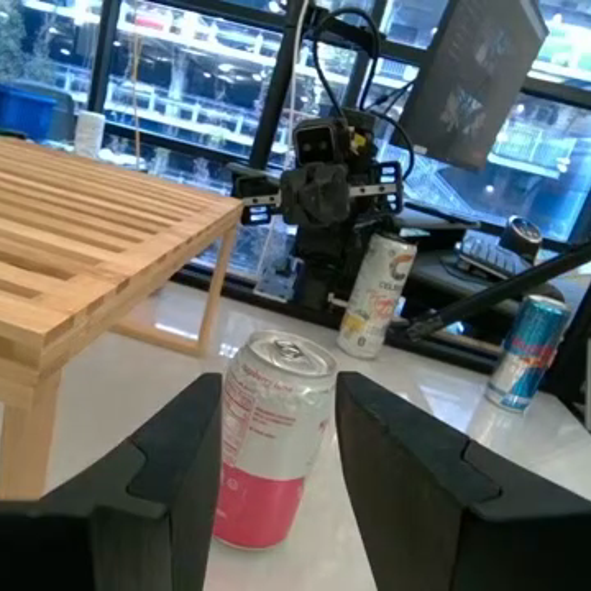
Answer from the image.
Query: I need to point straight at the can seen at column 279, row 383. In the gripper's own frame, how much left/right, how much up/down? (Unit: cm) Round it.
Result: right 2 cm, down 7 cm
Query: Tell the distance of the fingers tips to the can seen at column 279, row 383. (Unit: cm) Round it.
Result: about 16 cm
